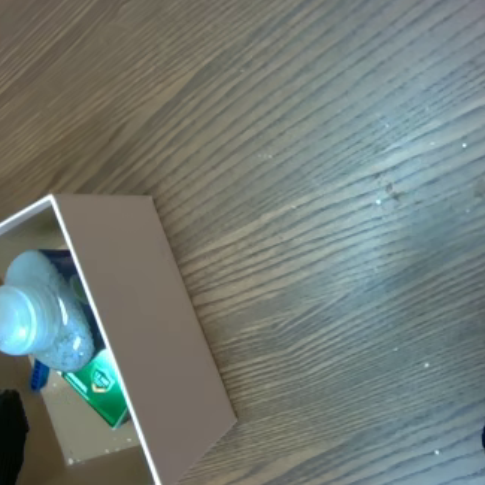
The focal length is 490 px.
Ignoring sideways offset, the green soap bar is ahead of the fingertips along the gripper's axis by 0.224 meters.
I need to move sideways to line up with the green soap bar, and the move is 0.121 meters to the left.
